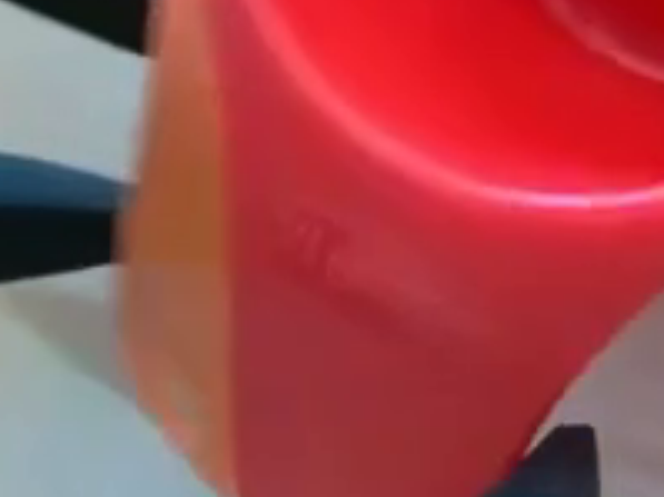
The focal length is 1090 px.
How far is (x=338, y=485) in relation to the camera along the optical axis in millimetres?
117

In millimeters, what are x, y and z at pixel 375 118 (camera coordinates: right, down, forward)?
(4, -12, 100)

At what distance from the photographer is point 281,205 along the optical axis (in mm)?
110

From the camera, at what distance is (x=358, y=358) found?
0.359ft

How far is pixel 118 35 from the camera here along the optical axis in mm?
129

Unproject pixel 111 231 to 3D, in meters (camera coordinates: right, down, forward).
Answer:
(-0.025, -0.002, 0.139)

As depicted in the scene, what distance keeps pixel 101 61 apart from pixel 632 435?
0.119m

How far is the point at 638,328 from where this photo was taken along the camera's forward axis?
0.145 m

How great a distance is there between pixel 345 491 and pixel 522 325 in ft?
0.109

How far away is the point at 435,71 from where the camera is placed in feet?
0.359

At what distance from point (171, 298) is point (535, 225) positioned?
54 millimetres

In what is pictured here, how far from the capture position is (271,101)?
0.106 metres

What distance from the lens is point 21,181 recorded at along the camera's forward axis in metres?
0.142

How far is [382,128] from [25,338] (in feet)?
0.507

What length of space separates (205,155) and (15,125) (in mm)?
123

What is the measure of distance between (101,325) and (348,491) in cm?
11.3

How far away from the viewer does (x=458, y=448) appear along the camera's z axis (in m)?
0.106

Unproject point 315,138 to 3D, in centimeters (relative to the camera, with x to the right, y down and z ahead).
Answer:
(-0.1, -1.0, 10.3)
